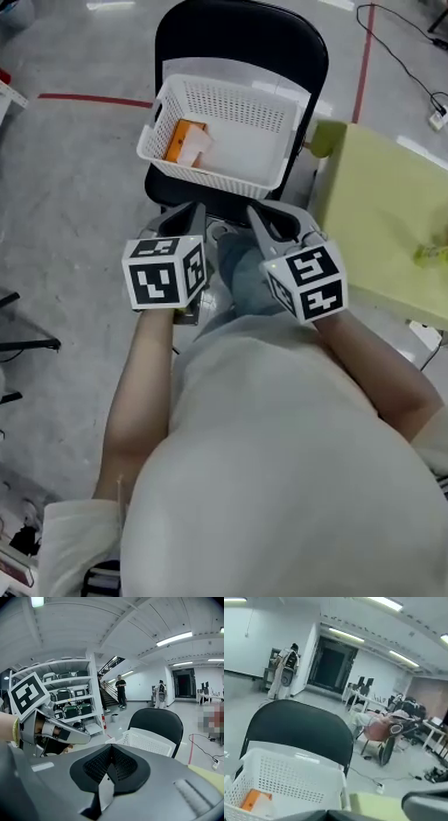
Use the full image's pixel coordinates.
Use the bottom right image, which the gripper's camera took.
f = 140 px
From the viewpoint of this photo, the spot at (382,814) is 0.54 metres away.
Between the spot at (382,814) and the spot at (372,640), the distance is 5.24 metres.
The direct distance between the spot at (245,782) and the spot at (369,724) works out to 1.91 metres.
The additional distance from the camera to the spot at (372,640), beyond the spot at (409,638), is 0.91 metres.
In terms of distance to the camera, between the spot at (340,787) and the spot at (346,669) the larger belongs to the spot at (346,669).
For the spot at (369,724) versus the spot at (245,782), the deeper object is the spot at (369,724).
